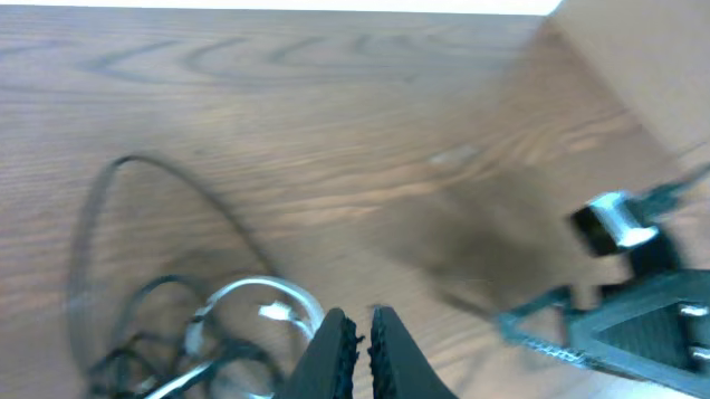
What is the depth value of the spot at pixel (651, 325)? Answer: From where the picture was taken, the spot at pixel (651, 325) is about 19.3 cm away.
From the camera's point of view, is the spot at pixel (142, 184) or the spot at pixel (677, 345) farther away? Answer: For the spot at pixel (677, 345) versus the spot at pixel (142, 184), the deeper object is the spot at pixel (142, 184).
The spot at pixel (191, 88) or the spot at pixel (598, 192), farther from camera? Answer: Measured from the camera, the farther of the spot at pixel (191, 88) and the spot at pixel (598, 192) is the spot at pixel (598, 192).
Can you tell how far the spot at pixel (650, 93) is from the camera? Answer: From where the picture was taken, the spot at pixel (650, 93) is about 69.9 cm away.
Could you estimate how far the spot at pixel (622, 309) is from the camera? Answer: The range from the camera to the spot at pixel (622, 309) is 19.9 cm.
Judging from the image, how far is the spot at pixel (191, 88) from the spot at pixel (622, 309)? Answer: distance from the spot at pixel (191, 88) to the spot at pixel (622, 309) is roughly 44.6 cm
